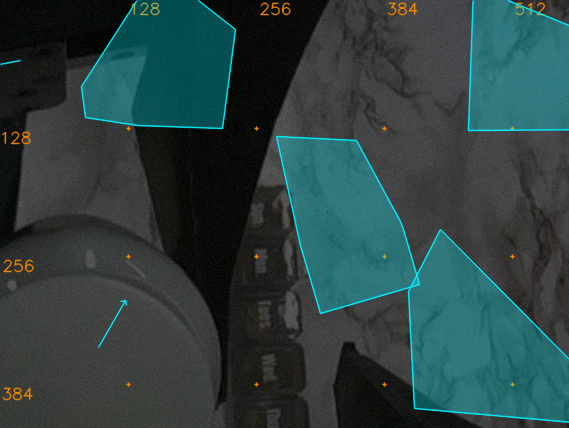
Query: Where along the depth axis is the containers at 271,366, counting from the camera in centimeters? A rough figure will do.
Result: 41 centimetres
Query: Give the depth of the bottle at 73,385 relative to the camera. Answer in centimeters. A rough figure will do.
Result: 10 centimetres
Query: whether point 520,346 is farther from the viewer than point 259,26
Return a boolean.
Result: True
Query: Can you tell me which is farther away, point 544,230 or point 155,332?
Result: Point 544,230
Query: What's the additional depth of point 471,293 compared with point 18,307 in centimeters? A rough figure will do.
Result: 35 centimetres
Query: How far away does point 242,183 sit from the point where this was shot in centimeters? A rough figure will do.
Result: 14 centimetres
